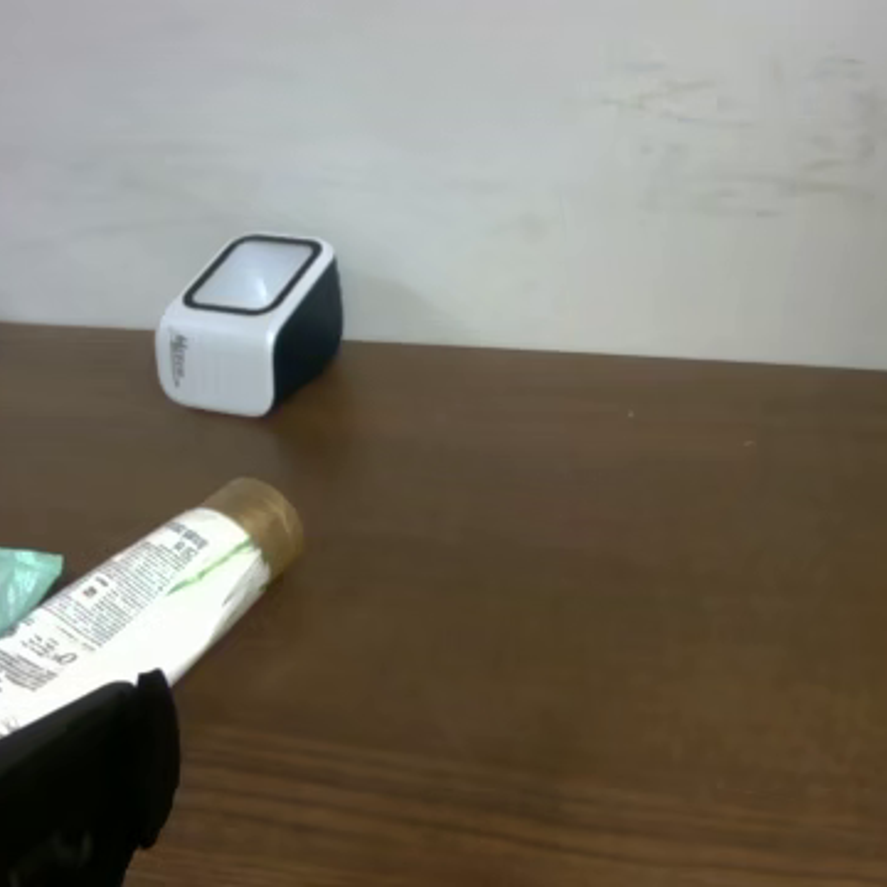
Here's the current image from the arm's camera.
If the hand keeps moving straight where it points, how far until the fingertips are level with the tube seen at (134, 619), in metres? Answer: 0.177 m
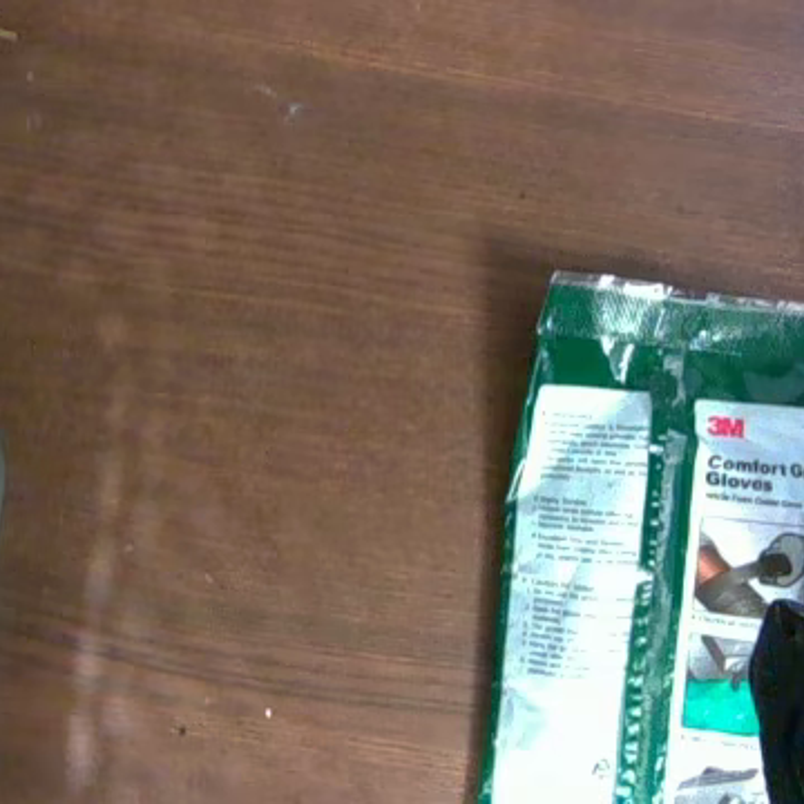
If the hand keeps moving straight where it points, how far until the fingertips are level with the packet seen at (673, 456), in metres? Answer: 0.184 m
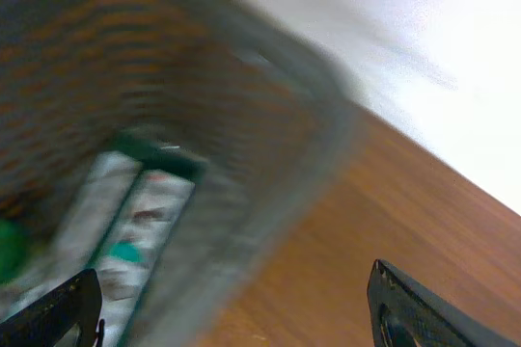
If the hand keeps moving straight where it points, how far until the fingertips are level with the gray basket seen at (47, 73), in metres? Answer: 0.259 m
